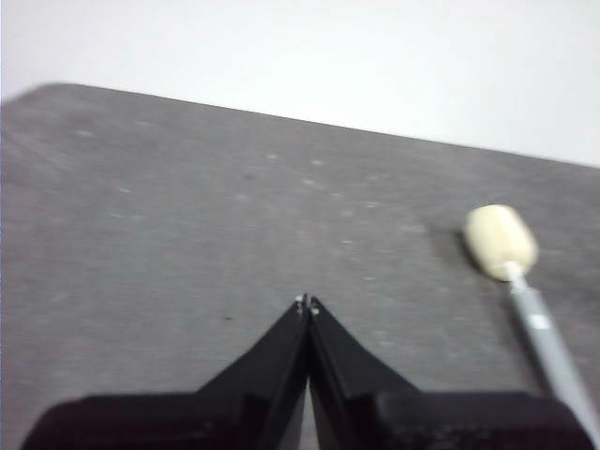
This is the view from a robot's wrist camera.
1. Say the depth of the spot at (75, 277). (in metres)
0.316m.
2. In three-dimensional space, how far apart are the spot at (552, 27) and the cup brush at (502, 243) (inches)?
19.4in.
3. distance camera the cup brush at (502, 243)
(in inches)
15.6in.
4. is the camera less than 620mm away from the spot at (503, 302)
Yes.
